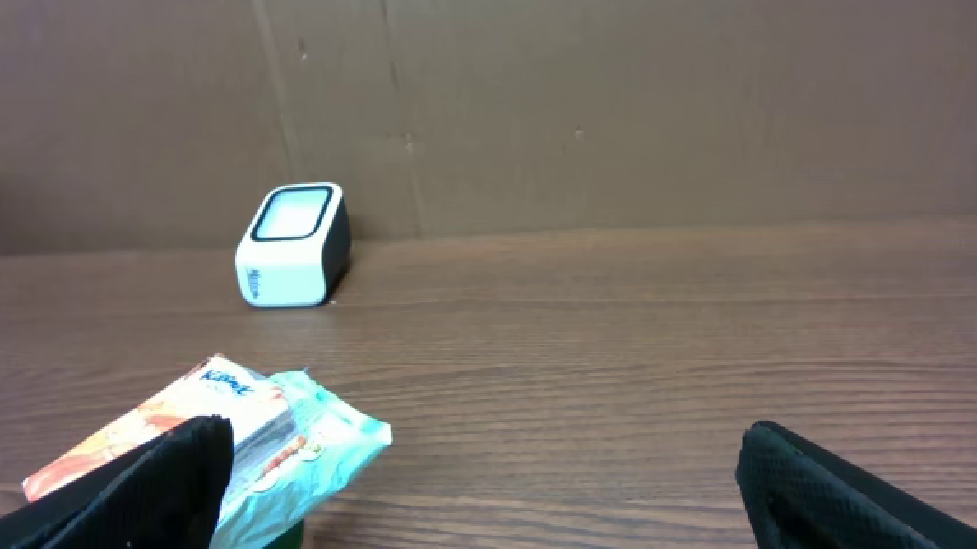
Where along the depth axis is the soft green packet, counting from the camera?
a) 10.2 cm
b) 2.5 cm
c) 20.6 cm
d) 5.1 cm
c
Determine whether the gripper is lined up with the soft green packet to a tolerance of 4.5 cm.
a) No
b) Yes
a
